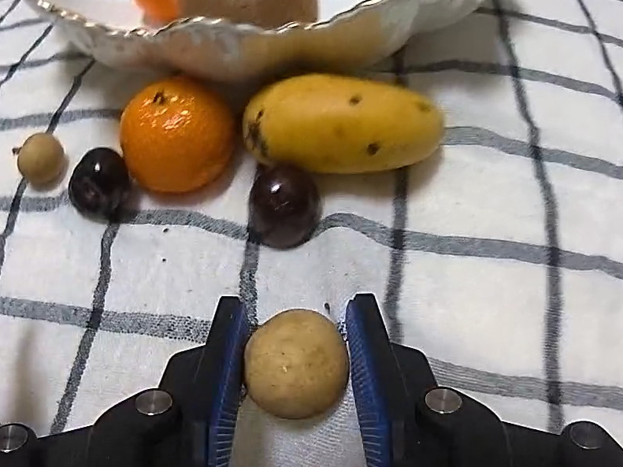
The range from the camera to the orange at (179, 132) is 17.9 cm.
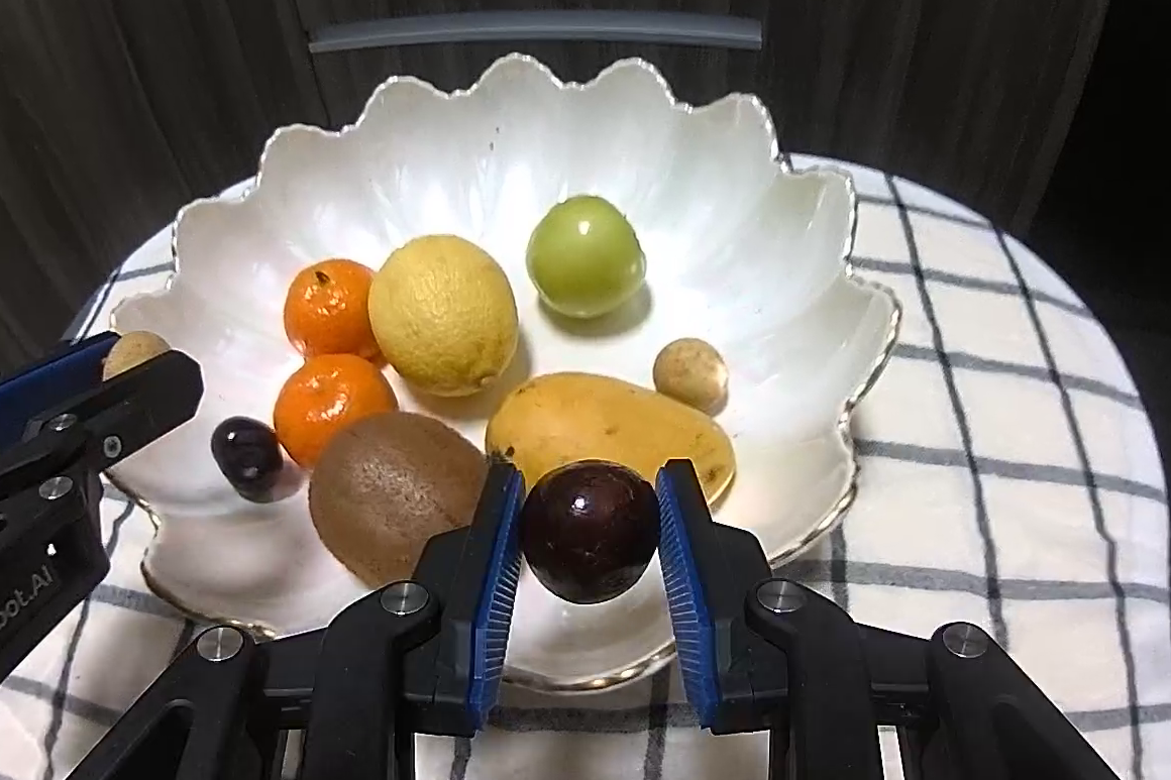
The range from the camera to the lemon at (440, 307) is 20.9 cm.
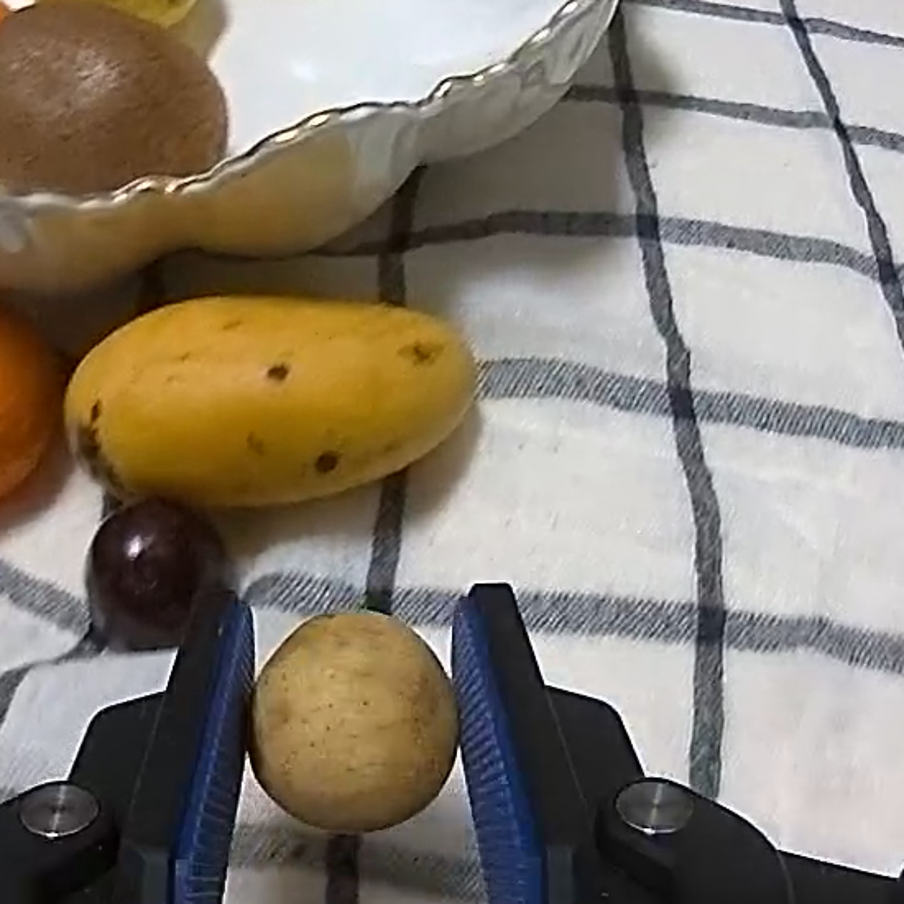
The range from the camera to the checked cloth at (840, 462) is 19.5 cm.
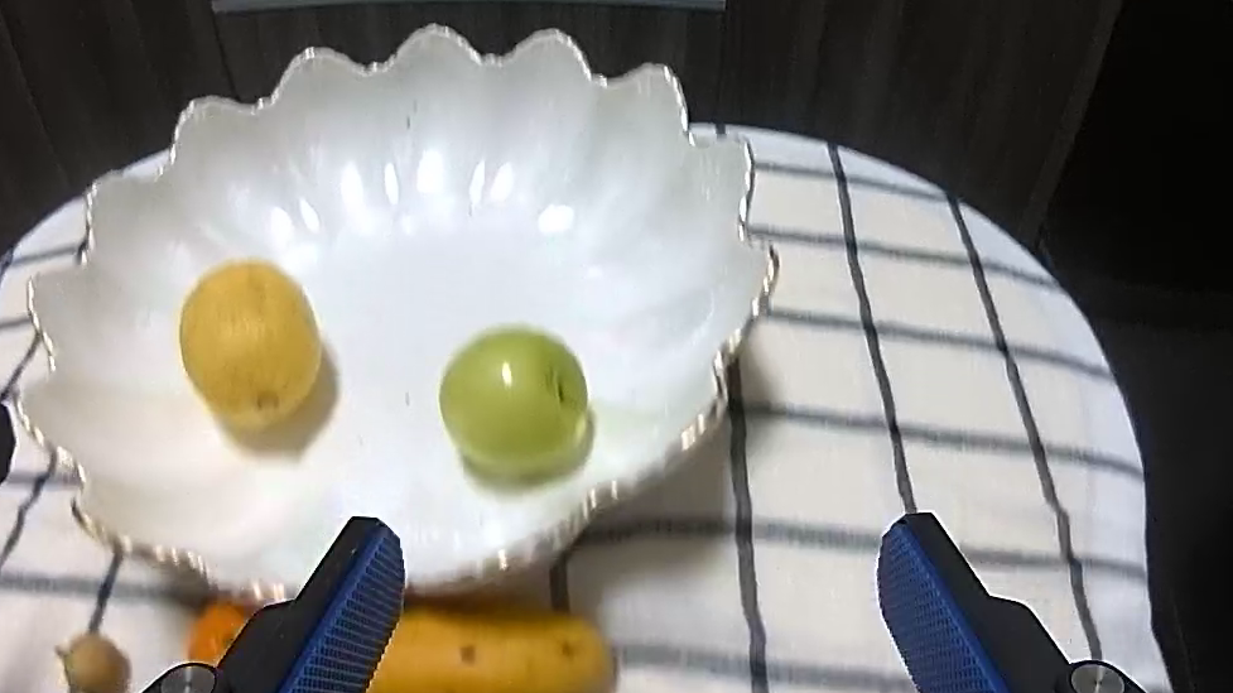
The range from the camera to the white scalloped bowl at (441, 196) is 37.0 cm.
